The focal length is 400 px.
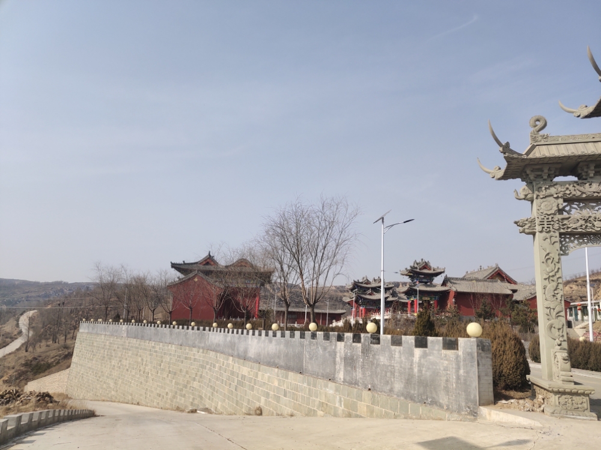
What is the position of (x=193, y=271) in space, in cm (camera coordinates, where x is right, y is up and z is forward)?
(-1023, -447, 3816)

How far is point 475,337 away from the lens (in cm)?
639

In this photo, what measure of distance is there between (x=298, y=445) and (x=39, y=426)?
22.8 ft

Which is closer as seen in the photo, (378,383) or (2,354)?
(378,383)

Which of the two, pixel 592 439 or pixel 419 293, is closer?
pixel 592 439

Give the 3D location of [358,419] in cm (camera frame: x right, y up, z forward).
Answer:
(107, -360, 734)

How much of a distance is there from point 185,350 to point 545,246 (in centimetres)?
1642

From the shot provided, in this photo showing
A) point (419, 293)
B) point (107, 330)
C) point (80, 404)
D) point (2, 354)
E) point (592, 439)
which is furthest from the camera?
point (2, 354)

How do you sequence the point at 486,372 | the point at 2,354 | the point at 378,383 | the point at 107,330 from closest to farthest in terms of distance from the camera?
1. the point at 486,372
2. the point at 378,383
3. the point at 107,330
4. the point at 2,354

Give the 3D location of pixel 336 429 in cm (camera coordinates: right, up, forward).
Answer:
(59, -335, 650)

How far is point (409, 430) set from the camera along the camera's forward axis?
18.7ft

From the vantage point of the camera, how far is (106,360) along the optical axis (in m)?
27.2

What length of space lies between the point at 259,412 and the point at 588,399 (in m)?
7.96

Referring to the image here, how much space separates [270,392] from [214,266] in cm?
3016

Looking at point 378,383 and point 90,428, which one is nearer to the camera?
point 378,383

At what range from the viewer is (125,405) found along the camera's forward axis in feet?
66.7

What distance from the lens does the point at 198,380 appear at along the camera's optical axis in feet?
55.2

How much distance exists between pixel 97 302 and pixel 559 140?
62732 mm

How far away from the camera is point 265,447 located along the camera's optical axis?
568cm

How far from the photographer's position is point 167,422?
1018cm

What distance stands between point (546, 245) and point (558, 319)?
1300 mm

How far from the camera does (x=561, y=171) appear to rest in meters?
7.44

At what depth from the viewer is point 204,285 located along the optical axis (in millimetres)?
35250
